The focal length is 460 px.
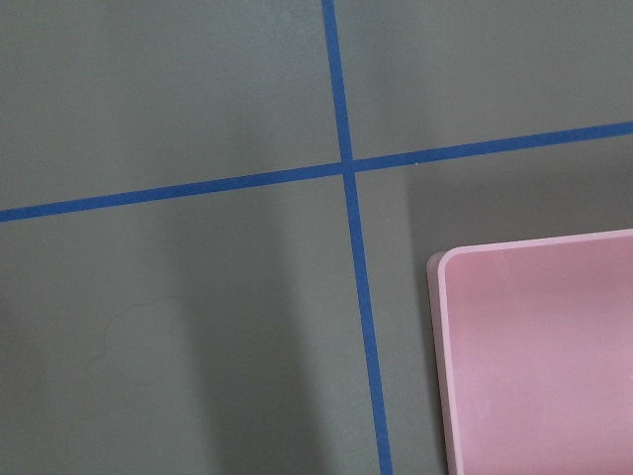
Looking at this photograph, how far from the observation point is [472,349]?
0.38 m

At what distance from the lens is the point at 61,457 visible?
0.41m

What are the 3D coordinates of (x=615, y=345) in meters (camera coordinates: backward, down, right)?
(-0.372, 0.090, 0.243)

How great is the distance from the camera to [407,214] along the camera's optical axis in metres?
0.38

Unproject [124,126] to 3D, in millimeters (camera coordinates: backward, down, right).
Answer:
(-397, -95, -168)

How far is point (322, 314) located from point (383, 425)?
0.349 ft

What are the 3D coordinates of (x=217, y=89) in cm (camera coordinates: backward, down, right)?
(-39.1, -12.5, -8.6)

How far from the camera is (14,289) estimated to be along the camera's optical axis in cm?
40.5

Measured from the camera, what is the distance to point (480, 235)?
38.0 cm

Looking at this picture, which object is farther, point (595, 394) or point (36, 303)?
point (36, 303)

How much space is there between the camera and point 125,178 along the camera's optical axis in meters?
0.40

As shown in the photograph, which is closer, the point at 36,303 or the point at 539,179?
the point at 539,179

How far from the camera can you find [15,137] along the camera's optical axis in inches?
15.85

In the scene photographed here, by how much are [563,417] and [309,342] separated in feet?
0.71

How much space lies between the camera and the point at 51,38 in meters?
0.40

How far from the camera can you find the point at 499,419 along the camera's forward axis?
0.38 metres

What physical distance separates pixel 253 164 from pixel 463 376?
250 millimetres

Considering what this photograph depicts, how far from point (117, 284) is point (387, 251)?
236 millimetres

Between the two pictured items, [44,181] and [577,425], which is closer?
[577,425]

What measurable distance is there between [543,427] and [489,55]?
31.0 cm

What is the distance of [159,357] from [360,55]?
0.31 metres
